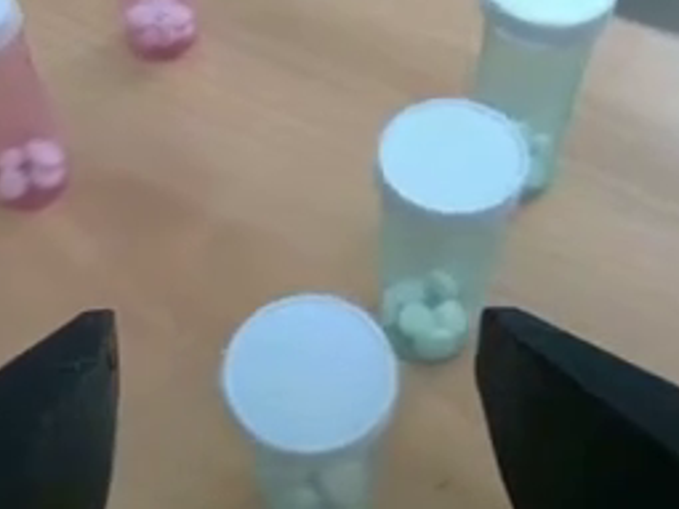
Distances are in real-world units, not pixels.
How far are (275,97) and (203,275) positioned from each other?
0.061m

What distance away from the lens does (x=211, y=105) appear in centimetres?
24.1

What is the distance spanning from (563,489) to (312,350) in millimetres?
51

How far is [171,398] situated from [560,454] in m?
0.120

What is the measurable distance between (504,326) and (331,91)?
0.151 metres

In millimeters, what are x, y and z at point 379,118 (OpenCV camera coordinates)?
(10, -38, 239)

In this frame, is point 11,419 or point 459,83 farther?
point 459,83

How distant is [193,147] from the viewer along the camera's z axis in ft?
0.763

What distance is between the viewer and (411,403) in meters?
0.194

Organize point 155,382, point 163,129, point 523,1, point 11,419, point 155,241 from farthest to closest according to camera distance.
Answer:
point 163,129, point 155,241, point 155,382, point 523,1, point 11,419

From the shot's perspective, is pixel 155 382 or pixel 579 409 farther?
pixel 155 382

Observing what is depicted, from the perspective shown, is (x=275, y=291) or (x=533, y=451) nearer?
(x=533, y=451)

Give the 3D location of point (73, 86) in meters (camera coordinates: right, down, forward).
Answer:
(-0.079, -0.050, 0.245)

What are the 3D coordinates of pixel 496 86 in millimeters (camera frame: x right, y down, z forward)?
(34, -37, 194)

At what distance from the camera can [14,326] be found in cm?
20.3

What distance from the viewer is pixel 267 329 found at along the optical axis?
0.441 ft

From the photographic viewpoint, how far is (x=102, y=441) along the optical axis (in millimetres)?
93

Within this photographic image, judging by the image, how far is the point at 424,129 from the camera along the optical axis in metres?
0.157

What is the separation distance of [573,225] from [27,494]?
173 millimetres

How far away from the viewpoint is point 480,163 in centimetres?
15.2

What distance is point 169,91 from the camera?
0.800 ft

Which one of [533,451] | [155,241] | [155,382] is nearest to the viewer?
[533,451]

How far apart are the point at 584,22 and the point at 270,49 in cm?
10.7
